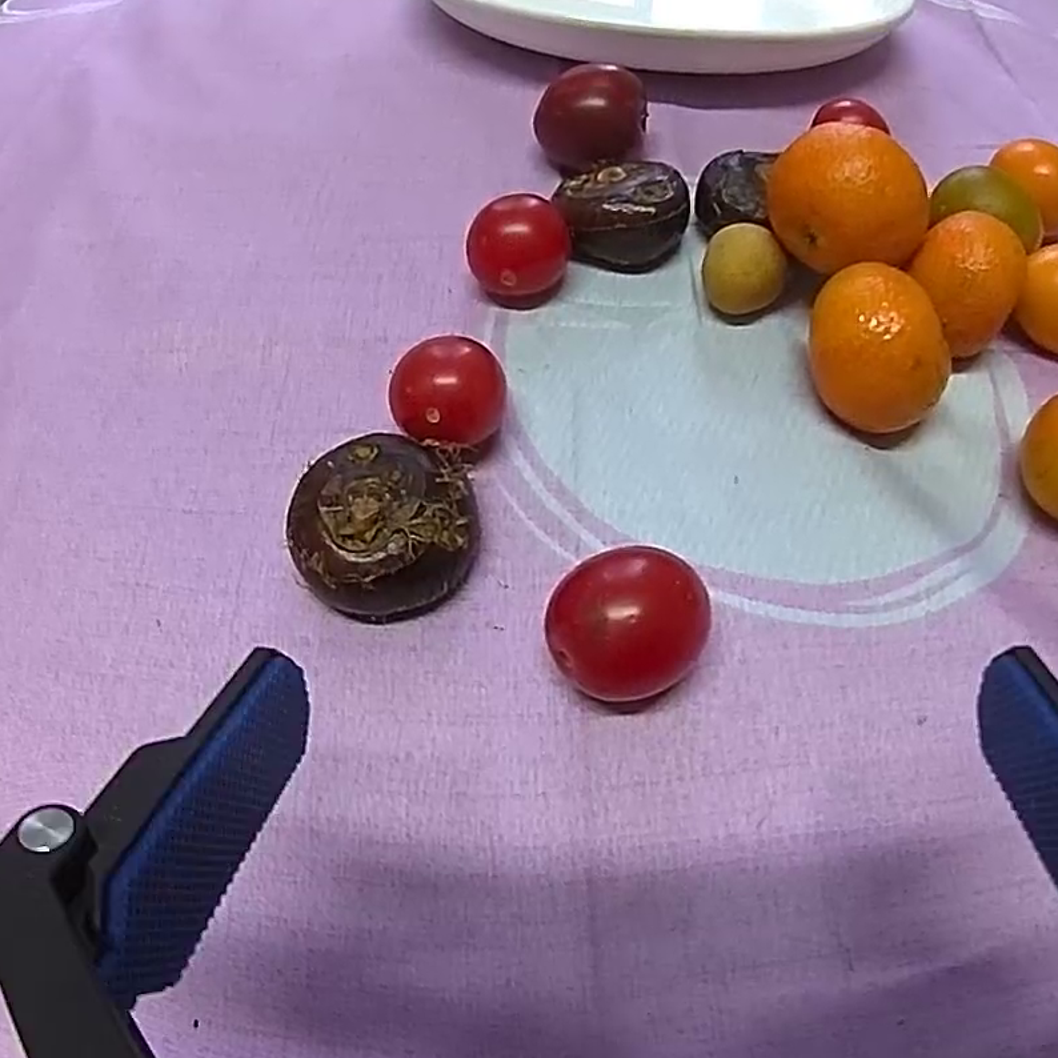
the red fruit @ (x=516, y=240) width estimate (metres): 0.029
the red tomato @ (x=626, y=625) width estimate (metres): 0.032
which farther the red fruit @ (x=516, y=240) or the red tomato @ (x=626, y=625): red fruit
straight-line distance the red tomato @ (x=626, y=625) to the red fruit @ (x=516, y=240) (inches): 4.7
